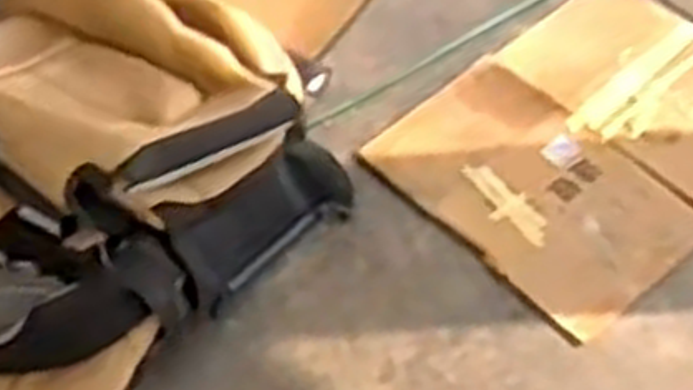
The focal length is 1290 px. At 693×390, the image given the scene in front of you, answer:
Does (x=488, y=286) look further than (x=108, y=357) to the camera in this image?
Yes

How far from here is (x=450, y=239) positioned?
1.973 m

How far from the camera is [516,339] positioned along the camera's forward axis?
1.915 metres

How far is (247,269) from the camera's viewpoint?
1904 mm

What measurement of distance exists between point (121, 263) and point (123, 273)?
1.5 cm

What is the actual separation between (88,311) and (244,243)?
27.3 centimetres

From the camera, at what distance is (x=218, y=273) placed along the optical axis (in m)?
1.848

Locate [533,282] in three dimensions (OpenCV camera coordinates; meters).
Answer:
(0.282, 0.132, 1.999)

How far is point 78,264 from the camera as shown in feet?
5.573

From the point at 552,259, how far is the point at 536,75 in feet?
1.253

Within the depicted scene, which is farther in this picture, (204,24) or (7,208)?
(204,24)

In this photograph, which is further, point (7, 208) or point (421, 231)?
point (421, 231)

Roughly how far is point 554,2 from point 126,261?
3.231 ft

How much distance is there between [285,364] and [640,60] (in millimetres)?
825

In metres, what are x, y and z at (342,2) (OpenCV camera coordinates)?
(-0.007, -0.343, 2.284)

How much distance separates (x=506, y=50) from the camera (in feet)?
7.436

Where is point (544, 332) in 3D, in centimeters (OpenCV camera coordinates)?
(28.7, 19.9, 192.4)

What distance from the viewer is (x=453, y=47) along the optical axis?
222.4 centimetres

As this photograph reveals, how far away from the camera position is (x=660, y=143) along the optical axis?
2136 mm

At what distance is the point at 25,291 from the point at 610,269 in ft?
2.879

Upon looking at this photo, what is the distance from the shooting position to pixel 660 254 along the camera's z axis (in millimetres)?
2021
